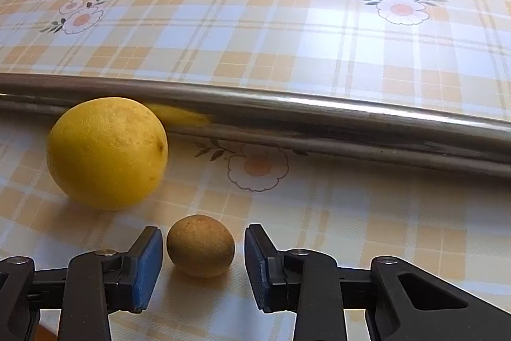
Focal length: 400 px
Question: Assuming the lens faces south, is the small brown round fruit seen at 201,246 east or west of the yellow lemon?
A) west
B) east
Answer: A

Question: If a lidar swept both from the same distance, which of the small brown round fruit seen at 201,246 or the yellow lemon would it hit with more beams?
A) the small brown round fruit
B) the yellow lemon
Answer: B

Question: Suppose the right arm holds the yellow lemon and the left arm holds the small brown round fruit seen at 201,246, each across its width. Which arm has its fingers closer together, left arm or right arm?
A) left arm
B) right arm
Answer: A

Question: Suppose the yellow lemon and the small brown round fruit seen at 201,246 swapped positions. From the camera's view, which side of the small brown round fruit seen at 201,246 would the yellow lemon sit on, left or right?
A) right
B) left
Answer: A

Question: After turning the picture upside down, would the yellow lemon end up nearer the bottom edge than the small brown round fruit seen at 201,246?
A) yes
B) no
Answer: A

